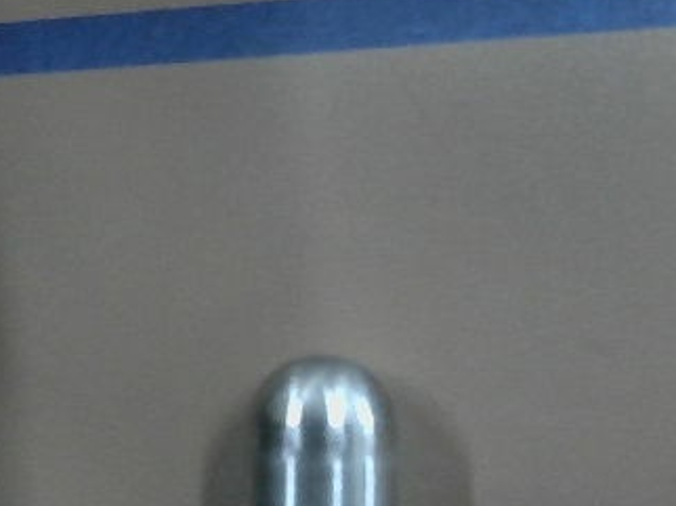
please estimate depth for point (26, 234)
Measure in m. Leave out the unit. 0.178
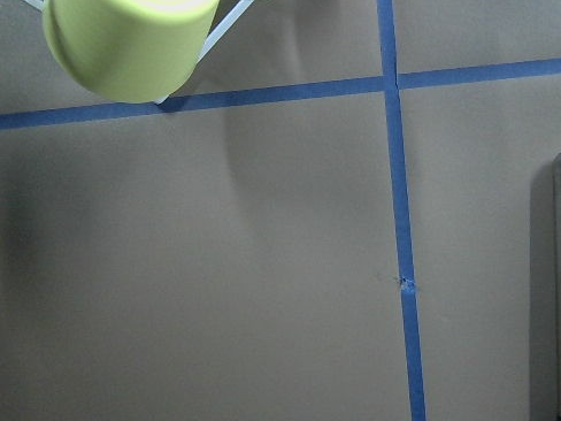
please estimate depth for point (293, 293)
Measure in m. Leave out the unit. 0.359
